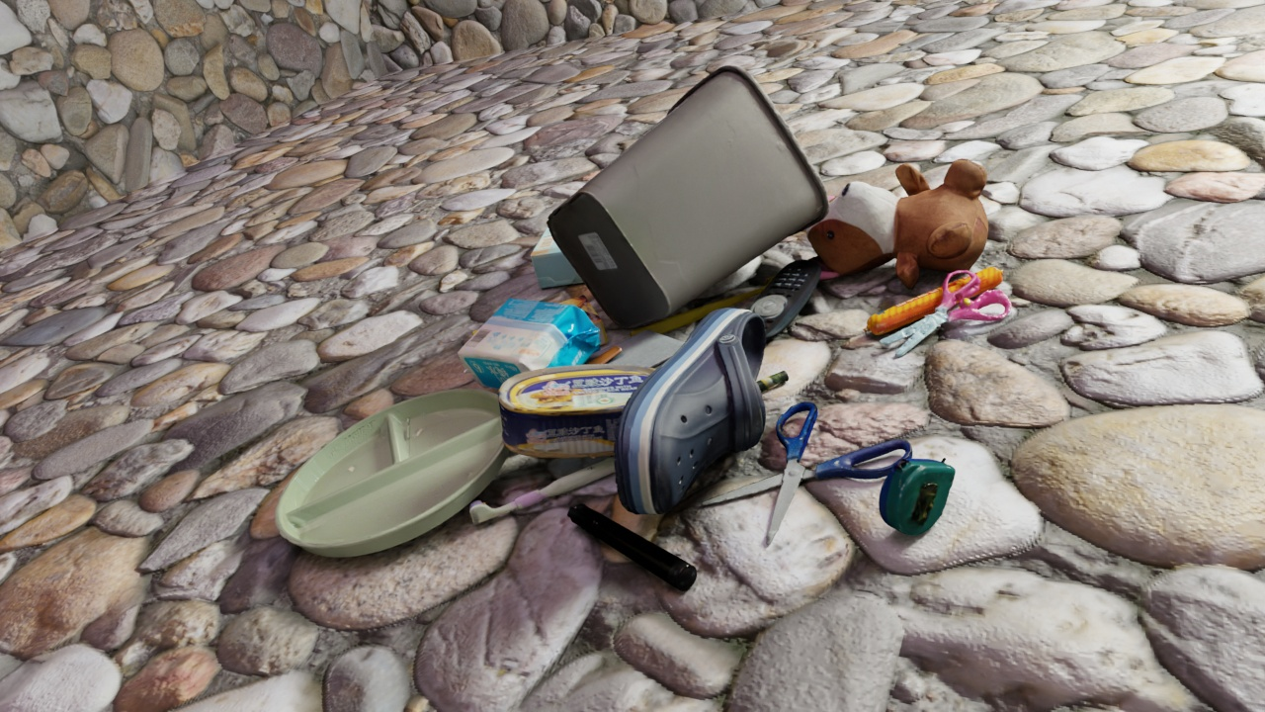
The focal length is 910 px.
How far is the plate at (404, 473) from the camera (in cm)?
83.4
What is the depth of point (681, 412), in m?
0.694
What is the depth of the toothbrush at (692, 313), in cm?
100.3
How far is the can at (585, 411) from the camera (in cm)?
78.3
